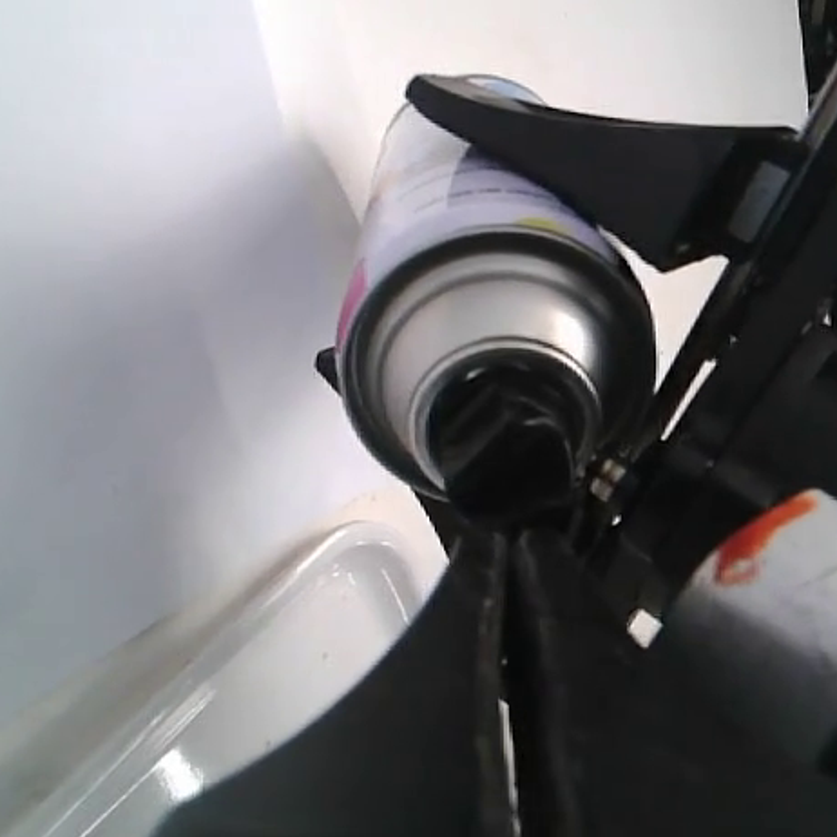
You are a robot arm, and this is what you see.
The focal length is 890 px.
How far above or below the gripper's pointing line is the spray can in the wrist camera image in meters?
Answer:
0.033 m up
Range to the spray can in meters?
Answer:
0.134 m
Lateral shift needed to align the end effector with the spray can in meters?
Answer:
0.003 m left
